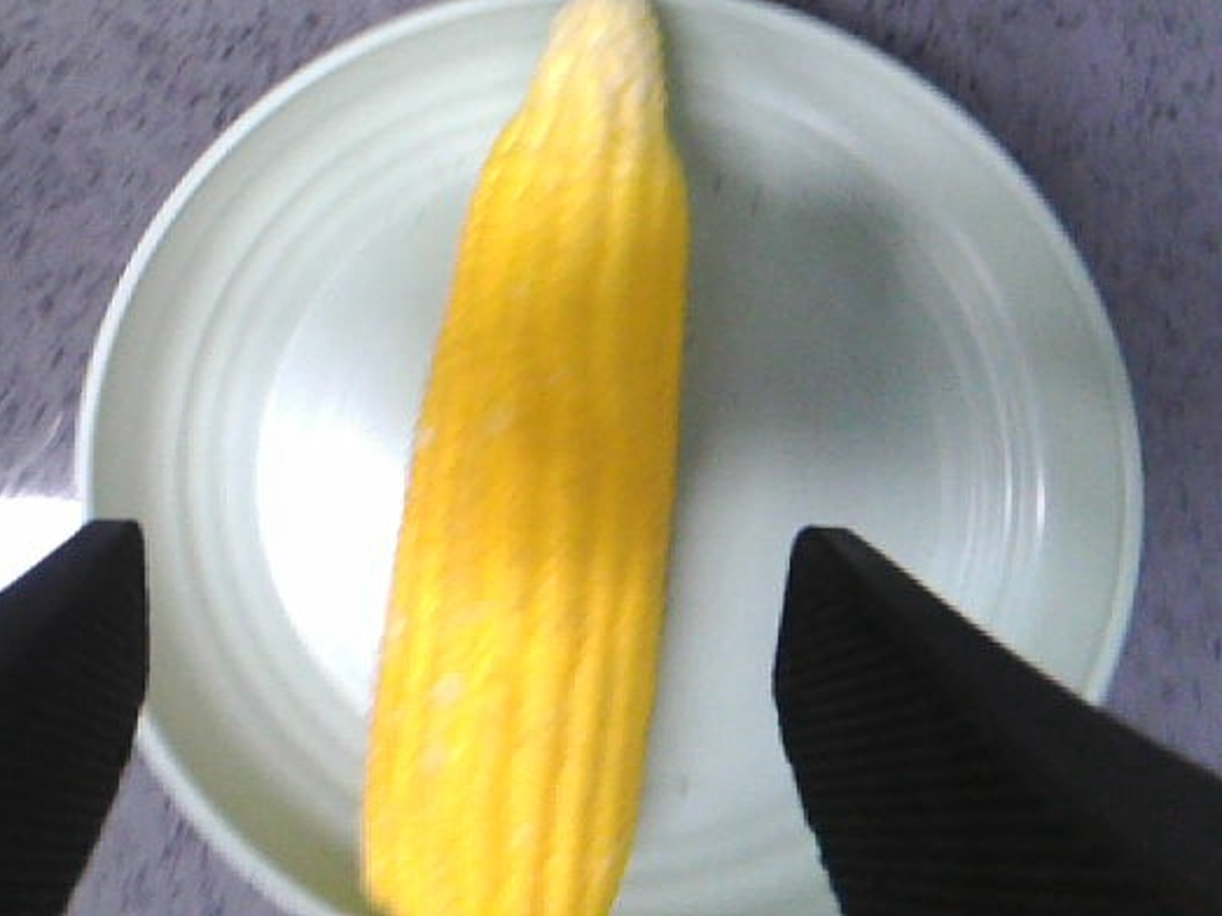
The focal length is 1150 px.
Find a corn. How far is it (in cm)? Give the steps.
Position in the image: (529, 583)
Endpoints: (416, 430), (673, 463)
Apparent size = sqrt((673 - 416)^2 + (463 - 430)^2) = 259 px
Physical size: about 4.6 cm
Depth = focal length * physical size / apparent size = 1150 * 4.6 / 259 = 20.4 cm
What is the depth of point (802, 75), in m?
0.22
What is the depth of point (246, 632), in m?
0.24
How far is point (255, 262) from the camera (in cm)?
23.6
